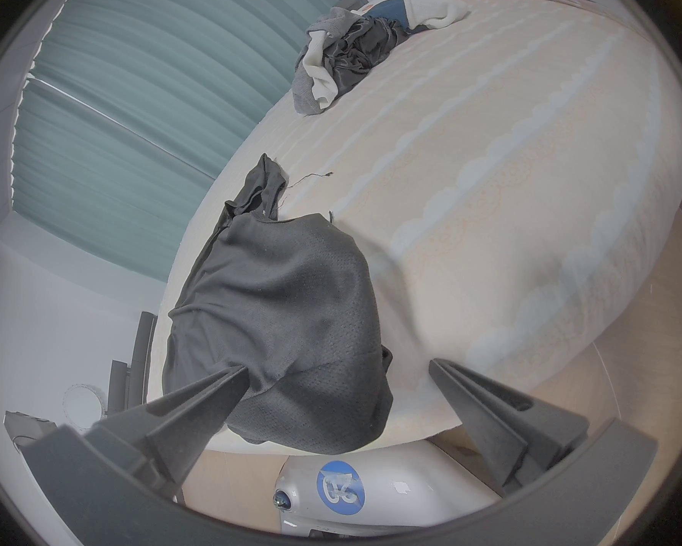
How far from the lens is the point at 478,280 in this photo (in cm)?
8.6

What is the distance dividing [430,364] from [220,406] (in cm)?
9.7

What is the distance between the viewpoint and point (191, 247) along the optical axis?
0.676 m

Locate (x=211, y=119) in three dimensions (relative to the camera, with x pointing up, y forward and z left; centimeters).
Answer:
(114.4, 105.5, 95.5)

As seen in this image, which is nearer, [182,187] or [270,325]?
[270,325]

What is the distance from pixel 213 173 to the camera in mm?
1364

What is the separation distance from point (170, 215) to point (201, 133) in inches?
33.78

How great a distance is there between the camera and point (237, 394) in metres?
0.079

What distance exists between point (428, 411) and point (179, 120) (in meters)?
1.933

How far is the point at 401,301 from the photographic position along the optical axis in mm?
108

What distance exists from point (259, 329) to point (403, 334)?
4.92 inches

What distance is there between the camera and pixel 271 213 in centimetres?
24.5

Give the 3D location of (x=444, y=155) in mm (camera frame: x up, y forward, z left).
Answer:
(83, 118, -74)

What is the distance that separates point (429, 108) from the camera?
0.468 feet

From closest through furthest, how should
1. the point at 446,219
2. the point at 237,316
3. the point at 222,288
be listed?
the point at 446,219 → the point at 237,316 → the point at 222,288

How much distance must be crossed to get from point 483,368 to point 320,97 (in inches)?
16.38

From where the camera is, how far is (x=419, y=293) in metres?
0.103

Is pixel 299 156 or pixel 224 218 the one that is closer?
pixel 299 156

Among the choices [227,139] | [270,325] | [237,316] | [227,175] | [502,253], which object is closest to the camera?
[502,253]

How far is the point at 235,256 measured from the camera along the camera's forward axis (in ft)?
0.867

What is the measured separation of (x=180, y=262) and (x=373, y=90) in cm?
101.0

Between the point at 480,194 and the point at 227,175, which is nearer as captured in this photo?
the point at 480,194

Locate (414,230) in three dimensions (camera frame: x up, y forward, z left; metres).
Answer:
(0.026, 0.116, -0.045)
